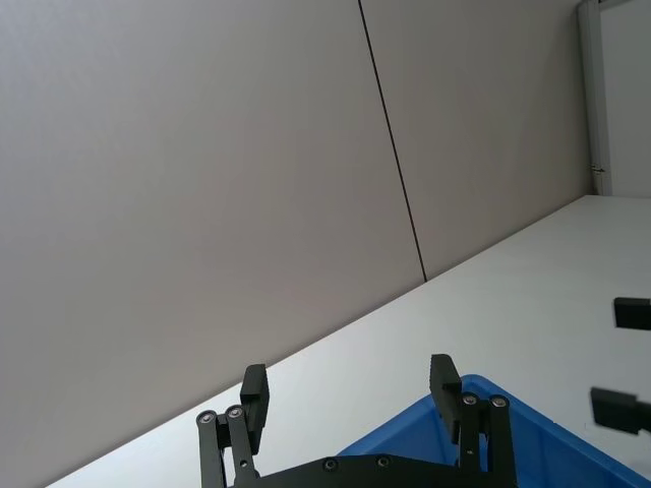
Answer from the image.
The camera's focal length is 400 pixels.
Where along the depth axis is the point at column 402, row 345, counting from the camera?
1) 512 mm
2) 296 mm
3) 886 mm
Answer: 1) 512 mm
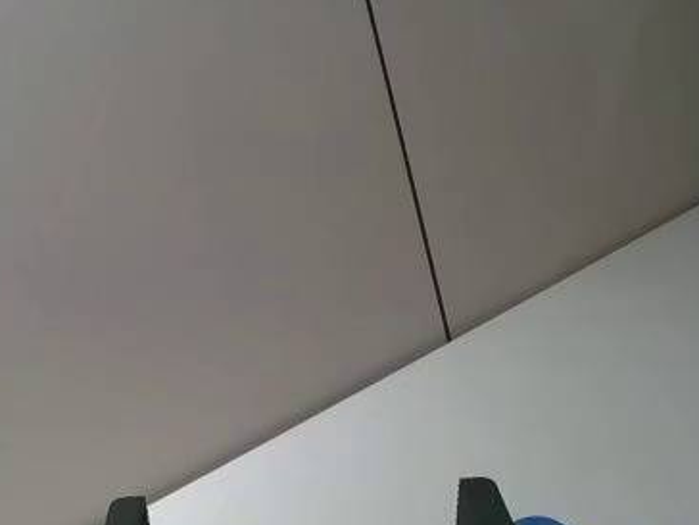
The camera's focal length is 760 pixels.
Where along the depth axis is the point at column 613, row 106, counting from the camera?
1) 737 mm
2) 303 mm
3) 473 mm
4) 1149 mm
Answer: 1) 737 mm
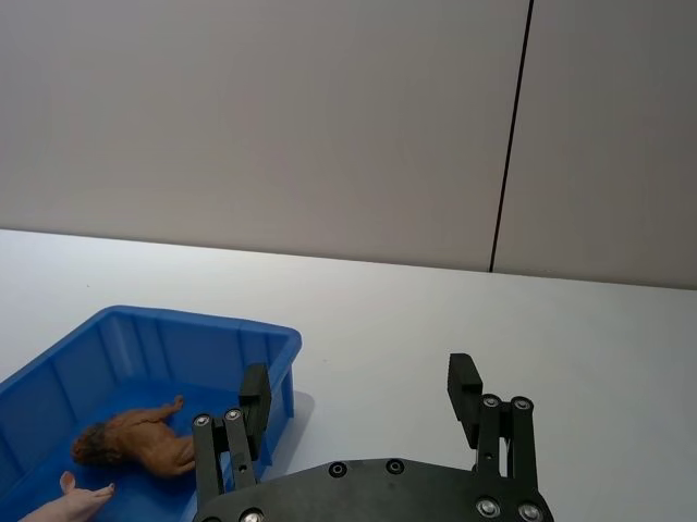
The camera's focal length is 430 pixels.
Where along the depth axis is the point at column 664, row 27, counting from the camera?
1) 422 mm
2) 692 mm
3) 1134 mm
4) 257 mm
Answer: 1) 422 mm
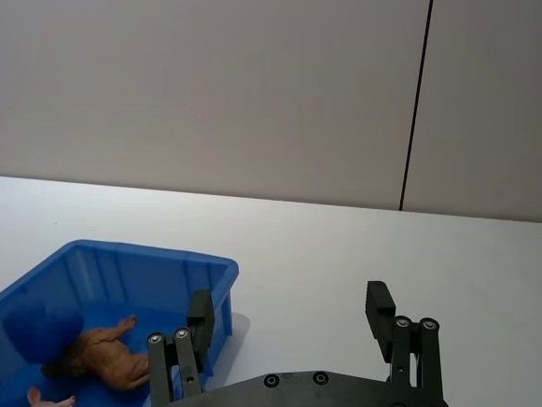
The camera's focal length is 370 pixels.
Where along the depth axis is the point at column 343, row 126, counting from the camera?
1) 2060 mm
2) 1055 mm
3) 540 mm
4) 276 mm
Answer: 3) 540 mm
